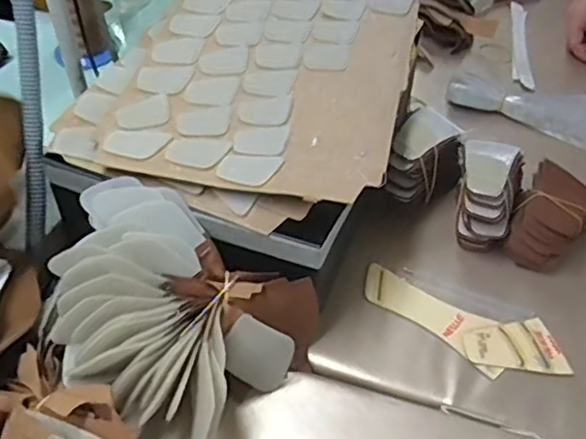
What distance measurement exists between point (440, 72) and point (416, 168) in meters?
0.244

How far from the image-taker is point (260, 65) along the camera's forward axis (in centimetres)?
58.3

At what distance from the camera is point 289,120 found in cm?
53.7

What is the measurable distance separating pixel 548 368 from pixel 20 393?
0.409m

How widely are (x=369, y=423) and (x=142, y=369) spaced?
0.180 meters

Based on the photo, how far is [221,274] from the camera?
0.488 metres

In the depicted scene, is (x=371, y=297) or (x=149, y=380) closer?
(x=149, y=380)

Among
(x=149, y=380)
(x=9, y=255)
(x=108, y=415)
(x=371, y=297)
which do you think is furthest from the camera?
(x=371, y=297)

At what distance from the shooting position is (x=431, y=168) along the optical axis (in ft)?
1.958

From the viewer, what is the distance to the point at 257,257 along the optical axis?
49.9 cm

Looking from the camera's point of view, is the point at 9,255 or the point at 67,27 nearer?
the point at 9,255

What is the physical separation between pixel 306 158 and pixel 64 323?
214 millimetres

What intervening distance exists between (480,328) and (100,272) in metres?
0.324

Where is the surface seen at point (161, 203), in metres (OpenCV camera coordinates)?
(-0.098, -0.012, 0.480)

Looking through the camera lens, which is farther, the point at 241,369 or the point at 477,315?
the point at 477,315

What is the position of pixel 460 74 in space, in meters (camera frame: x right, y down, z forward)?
(0.211, -0.183, 0.767)

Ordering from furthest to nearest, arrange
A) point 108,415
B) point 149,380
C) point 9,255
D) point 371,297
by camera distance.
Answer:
1. point 371,297
2. point 9,255
3. point 149,380
4. point 108,415

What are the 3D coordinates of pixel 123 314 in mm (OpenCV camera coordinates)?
(-117, 65, 445)

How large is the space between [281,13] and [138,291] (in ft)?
1.096

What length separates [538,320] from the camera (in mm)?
548

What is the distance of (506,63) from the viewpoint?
31.72 inches

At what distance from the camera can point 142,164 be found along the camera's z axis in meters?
0.489

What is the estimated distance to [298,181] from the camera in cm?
47.9
